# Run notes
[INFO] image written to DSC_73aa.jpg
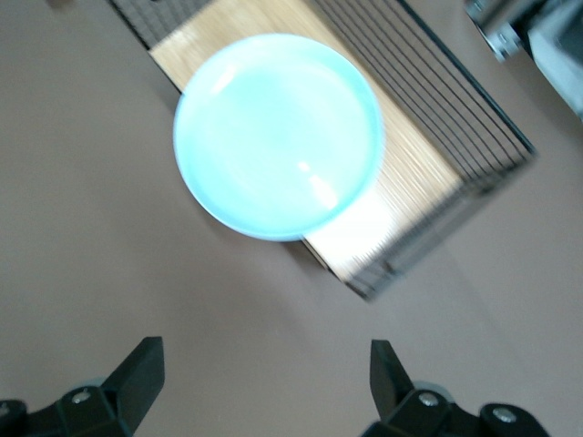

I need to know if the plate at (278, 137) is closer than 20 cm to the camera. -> no
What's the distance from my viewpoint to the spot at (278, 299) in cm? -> 48.1
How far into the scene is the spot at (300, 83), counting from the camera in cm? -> 32.9
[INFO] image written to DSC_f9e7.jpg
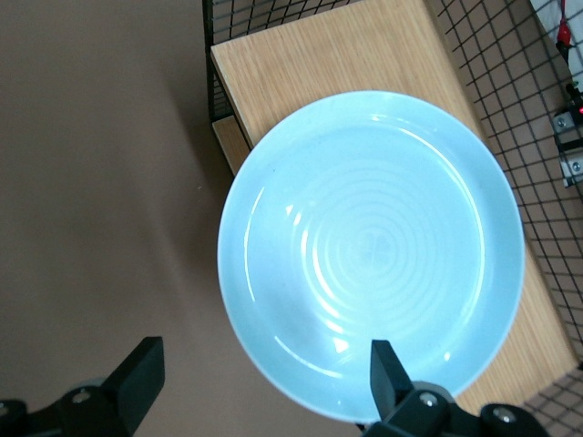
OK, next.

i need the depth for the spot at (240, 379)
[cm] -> 34.9
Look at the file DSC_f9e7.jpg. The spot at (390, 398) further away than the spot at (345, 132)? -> no
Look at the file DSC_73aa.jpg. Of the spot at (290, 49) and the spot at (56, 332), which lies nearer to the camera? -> spot at (290, 49)
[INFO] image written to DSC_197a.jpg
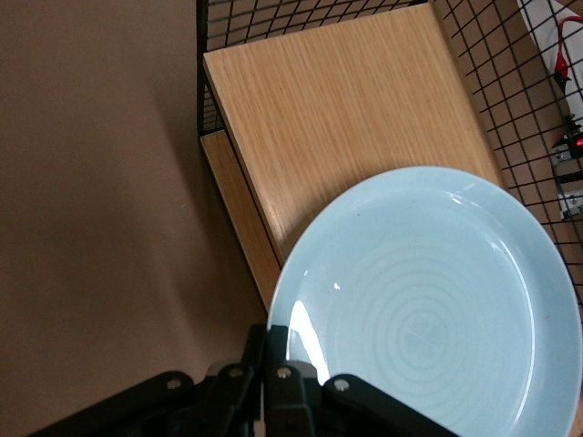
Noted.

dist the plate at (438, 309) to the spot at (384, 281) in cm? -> 3.4
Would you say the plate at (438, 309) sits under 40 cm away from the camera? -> yes
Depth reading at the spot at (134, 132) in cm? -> 31.7
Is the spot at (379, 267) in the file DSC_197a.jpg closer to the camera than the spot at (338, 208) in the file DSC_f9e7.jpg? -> yes
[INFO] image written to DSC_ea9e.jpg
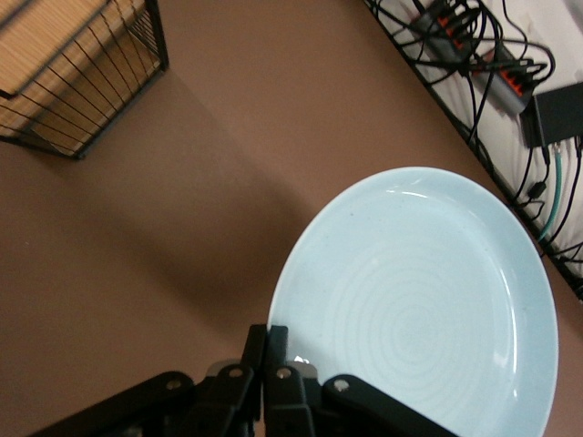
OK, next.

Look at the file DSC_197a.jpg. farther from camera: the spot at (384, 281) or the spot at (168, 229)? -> spot at (168, 229)
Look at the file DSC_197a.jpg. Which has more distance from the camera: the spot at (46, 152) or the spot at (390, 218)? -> spot at (46, 152)
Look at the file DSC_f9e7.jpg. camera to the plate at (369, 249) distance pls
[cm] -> 21.3
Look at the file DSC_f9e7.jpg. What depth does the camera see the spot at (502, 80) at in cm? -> 44.0
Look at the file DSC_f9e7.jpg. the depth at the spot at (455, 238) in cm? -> 22.3
